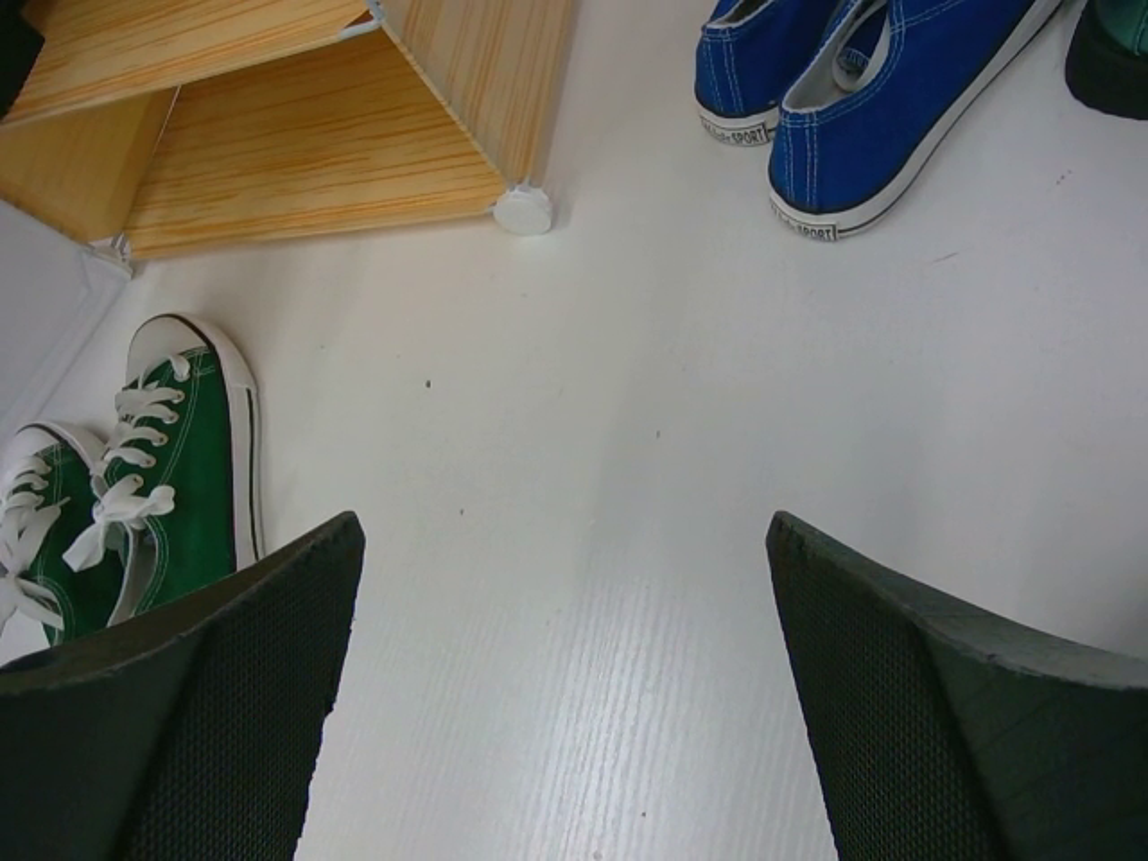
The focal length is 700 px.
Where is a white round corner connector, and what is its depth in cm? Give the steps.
Position in the image: (524, 210)
Endpoints: (494, 210), (553, 210)
Span in the image = 553 - 494 = 59 px
Actual span: about 3.7 cm
Depth = focal length * actual span / span in the image = 700 * 3.7 / 59 = 43.9 cm
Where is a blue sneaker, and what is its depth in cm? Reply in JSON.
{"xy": [854, 142], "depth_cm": 31.8}
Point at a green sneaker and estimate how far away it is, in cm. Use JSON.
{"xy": [176, 470], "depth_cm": 42.9}
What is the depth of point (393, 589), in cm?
39.9
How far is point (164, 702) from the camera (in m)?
0.077
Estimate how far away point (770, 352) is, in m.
0.358
